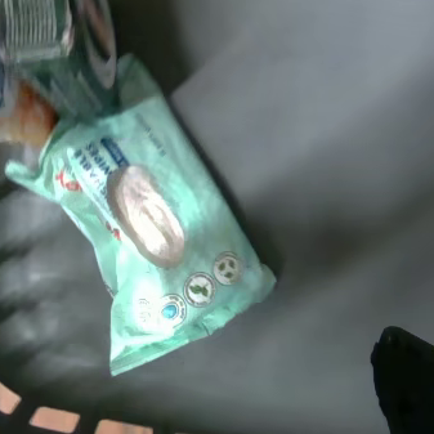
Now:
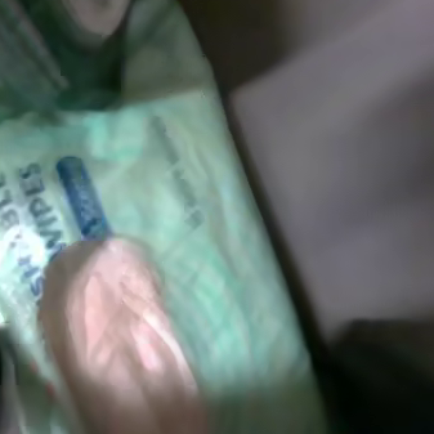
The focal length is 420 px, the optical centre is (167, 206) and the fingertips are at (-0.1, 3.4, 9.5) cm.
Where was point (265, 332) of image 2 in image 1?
[203, 196]
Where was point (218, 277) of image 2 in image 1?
[177, 175]
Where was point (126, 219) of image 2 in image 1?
[134, 157]
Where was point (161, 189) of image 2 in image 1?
[145, 143]
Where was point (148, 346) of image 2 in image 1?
[152, 208]
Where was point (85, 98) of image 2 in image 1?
[106, 111]
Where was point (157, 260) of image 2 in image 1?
[150, 172]
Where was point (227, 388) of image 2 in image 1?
[190, 221]
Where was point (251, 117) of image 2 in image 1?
[181, 104]
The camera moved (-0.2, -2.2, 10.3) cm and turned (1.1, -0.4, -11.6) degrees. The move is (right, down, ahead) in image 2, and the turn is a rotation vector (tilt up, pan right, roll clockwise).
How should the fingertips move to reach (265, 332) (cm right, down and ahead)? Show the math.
In image 1: (203, 196)
Lens distortion: small
Without the rotation = (203, 196) rotated by (-1.1, 0.4, 11.6) degrees = (206, 212)
Parallax in y = 212 - 332 = -120 px
Pixels from centre = 212 - 206 = 6 px
Depth = (focal length × move down - pixels from centre × move ahead) / parallax = (420 × (-2.2) - 6 × 10.3) / (-120) = (-924 - 61.8) / (-120) = -985.8 / (-120) = 8.2 cm
Right of the camera = (x - centre x) × depth / focal length = (265 - 167) × 8.2 / 420 = 1.9 cm
Down from the camera = (y - centre y) × depth / focal length = (332 - 206) × 8.2 / 420 = 2.5 cm
Offset = (right, down, depth) - fingertips = (1.9, 2.5, 8.2) - (-0.1, 3.4, 9.5) = (2.0, -0.9, -1.3) cm
Would the fingertips close on that exact spot? maybe
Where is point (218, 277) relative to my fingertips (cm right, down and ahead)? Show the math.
In image 1: (177, 175)
Lens distortion: small
Without the rotation = (177, 175) rotated by (-1.1, 0.4, 11.6) degrees = (185, 186)
Parallax in y = 186 - 277 = -91 px
Pixels from centre = 186 - 206 = -20 px
Depth = (focal length × move down - pixels from centre × move ahead) / parallax = (420 × (-2.2) - (-20) × 10.3) / (-91) = (-924 - (-206)) / (-91) = -718 / (-91) = 7.9 cm
Right of the camera = (x - centre x) × depth / focal length = (218 - 167) × 7.9 / 420 = 1.0 cm
Down from the camera = (y - centre y) × depth / focal length = (277 - 206) × 7.9 / 420 = 1.3 cm
Offset = (right, down, depth) - fingertips = (1.0, 1.3, 7.9) - (-0.1, 3.4, 9.5) = (1.1, -2.1, -1.6) cm
Would the fingertips close on that exact spot? no
